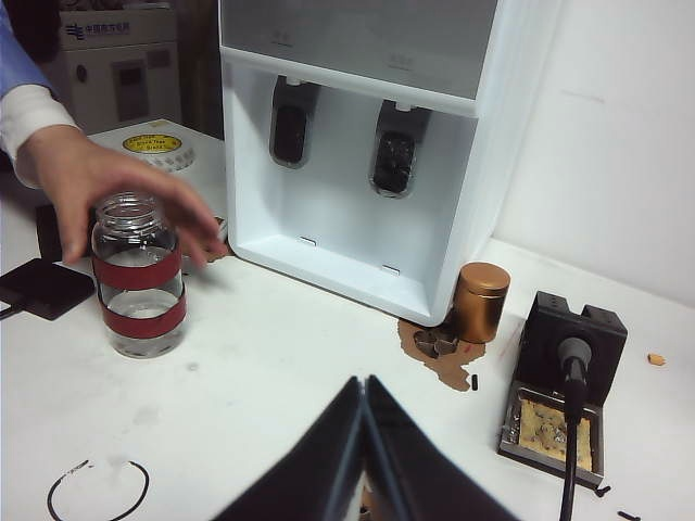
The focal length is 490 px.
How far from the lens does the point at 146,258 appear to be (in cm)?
35.2

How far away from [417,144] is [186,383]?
0.867 feet

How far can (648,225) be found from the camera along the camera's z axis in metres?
0.550

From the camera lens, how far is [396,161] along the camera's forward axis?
40.4 cm

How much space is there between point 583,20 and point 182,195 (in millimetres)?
430

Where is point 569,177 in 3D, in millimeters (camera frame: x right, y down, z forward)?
(249, -95, 572)

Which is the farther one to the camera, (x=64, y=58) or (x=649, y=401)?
(x=64, y=58)

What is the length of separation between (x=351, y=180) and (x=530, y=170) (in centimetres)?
24.5

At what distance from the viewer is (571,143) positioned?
55.6cm

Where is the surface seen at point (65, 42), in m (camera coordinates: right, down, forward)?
(-0.900, -0.678, 1.547)

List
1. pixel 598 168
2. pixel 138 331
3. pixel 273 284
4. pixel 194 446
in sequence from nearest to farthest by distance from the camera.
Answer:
pixel 194 446
pixel 138 331
pixel 273 284
pixel 598 168

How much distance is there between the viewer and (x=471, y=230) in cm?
44.8

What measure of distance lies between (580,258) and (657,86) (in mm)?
206

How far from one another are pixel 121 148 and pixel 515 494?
2.213 feet

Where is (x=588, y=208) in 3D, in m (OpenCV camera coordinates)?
(0.272, -0.059, 0.576)

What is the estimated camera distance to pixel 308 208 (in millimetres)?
519

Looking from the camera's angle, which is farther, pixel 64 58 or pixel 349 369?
pixel 64 58

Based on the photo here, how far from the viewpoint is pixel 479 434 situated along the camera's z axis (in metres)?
0.375

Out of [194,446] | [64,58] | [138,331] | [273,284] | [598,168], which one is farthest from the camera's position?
[64,58]

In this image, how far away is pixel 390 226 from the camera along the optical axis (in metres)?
0.479

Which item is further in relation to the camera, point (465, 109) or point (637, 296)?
point (637, 296)

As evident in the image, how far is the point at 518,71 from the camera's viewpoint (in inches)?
15.49

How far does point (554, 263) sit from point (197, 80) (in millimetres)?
1900
